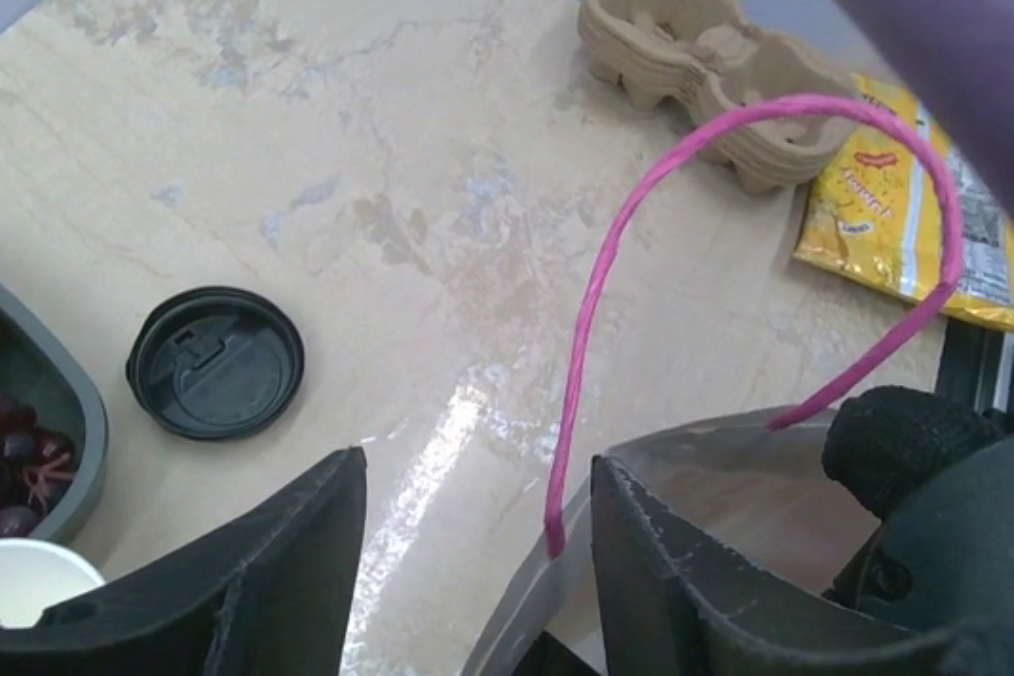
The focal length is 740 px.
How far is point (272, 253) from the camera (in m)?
0.477
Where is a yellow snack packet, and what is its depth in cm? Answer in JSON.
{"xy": [870, 230], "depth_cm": 53.3}
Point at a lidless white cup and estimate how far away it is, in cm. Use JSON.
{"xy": [4, 582], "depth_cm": 28.6}
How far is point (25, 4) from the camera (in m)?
0.527
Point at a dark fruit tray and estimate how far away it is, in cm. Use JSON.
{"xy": [35, 367], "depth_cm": 39.5}
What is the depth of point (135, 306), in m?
0.446
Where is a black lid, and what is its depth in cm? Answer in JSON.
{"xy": [215, 357], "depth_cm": 42.5}
